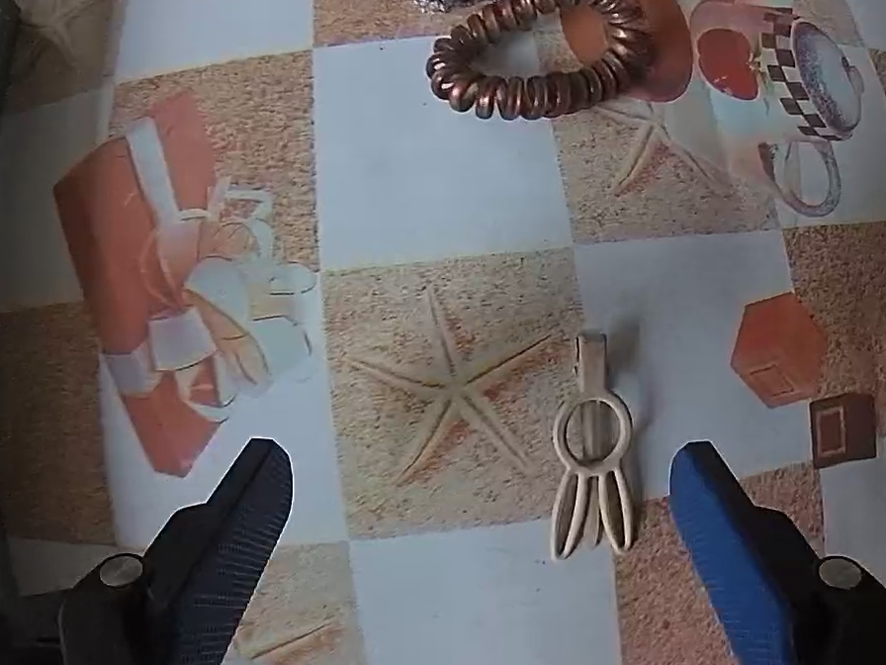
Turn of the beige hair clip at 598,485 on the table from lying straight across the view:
88°
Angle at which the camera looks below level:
83°
